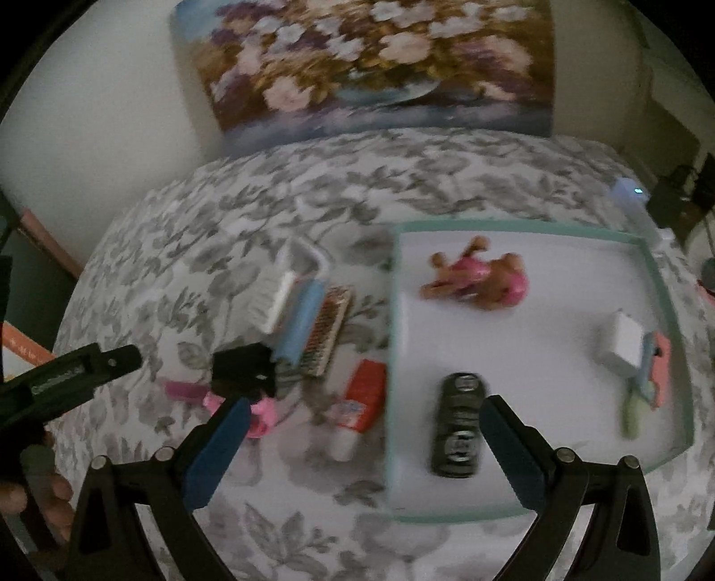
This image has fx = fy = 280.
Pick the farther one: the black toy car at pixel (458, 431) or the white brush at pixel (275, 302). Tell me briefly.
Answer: The white brush, I'd say.
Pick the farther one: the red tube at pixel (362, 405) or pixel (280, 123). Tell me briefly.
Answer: Pixel (280, 123), I'd say.
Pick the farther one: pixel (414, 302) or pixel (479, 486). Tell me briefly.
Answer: Pixel (414, 302), I'd say.
